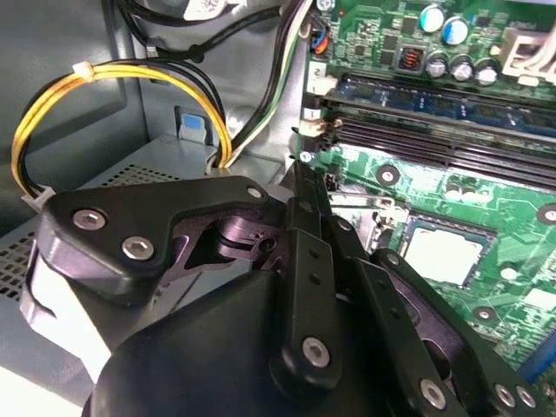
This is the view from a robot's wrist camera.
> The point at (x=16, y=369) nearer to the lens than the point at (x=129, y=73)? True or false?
true
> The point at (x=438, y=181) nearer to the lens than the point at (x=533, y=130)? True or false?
false
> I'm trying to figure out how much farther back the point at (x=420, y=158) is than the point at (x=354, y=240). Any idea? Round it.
around 4 cm
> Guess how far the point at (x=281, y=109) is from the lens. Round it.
around 19 cm
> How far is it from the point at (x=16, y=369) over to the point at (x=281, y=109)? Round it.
around 15 cm
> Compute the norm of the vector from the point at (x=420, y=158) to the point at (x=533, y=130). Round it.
around 5 cm
